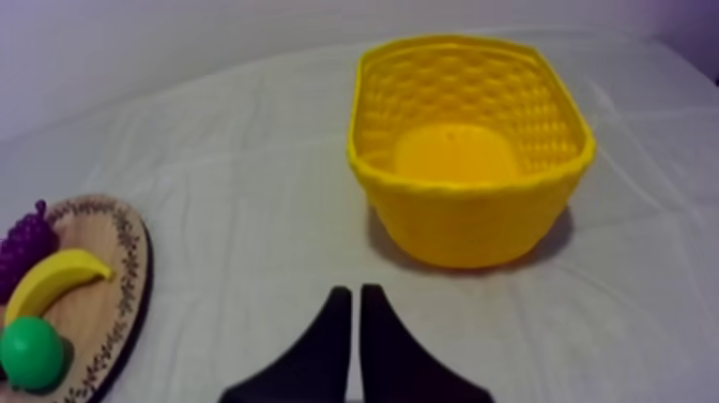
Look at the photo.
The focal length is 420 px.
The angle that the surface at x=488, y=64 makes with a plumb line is 5 deg.
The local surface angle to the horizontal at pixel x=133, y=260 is 8 deg.
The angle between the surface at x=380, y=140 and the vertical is 14 deg.
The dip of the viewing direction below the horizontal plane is 46 deg.
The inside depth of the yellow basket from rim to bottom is 10.2 cm.
